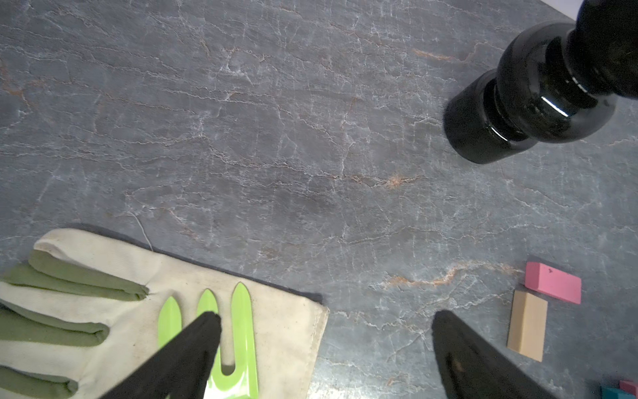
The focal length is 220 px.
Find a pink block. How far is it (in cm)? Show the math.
Position in the image: (546, 279)
Opposite edges: (549, 295), (558, 269)
Span in pixels = √((558 - 549)² + (295 - 269)²) = 28 px
Real span ≈ 2.9 cm
Distance from the camera = focal length × real span / span in pixels = 220 × 2.9 / 28 = 22.8 cm
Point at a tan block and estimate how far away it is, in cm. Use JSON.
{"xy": [526, 339], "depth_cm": 23.2}
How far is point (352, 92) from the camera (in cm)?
25.8
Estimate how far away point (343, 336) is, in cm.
21.2
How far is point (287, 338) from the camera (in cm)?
19.7
